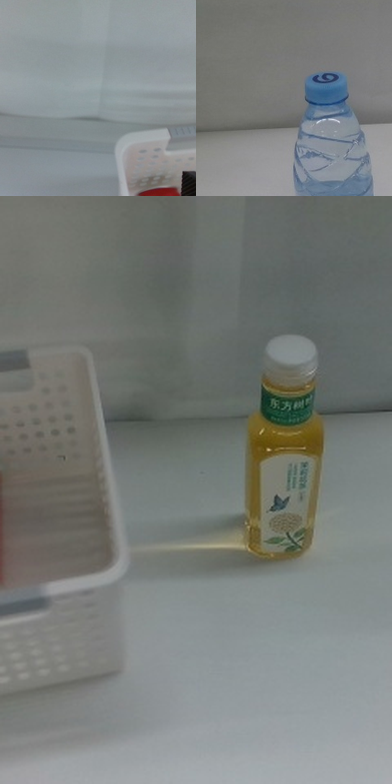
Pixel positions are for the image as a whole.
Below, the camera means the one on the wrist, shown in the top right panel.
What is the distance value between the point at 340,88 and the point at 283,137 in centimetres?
29.5

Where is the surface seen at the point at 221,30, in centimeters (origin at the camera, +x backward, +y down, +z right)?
(-55.2, -8.9, -9.7)

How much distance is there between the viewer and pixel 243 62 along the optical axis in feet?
1.878

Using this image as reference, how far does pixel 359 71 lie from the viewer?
578 mm

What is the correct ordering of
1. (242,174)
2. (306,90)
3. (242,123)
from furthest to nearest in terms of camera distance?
(242,123) → (242,174) → (306,90)

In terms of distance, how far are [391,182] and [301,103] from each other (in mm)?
194

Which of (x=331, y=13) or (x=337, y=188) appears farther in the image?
(x=331, y=13)

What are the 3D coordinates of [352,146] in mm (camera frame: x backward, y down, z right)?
(-306, 36, 43)

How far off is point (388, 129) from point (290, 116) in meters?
0.142

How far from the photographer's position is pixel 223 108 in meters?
0.603

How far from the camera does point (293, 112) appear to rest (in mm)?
605

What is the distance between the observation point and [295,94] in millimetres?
593

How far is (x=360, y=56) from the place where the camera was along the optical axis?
568 millimetres

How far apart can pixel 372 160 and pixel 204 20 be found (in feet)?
0.920

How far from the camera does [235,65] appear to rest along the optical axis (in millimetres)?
574

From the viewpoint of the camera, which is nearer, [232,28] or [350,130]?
[350,130]

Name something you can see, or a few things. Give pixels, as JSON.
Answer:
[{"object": "water bottle", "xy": [333, 172]}]

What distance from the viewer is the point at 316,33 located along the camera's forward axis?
0.553 meters
